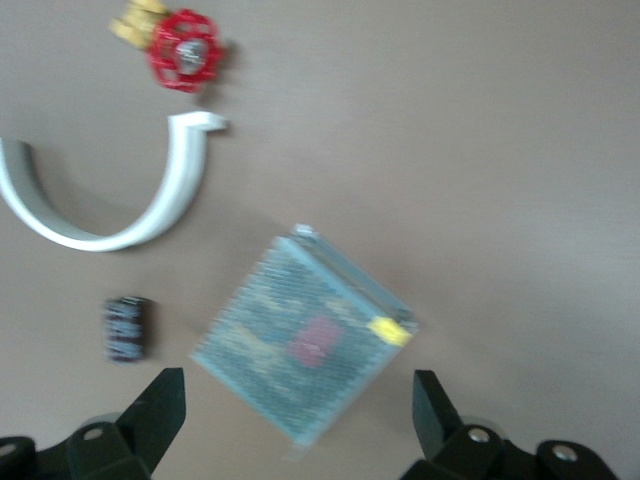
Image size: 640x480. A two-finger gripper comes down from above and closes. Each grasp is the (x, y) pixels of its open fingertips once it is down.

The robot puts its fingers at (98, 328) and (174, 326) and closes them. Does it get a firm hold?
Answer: Yes

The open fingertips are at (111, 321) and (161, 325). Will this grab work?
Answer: Yes

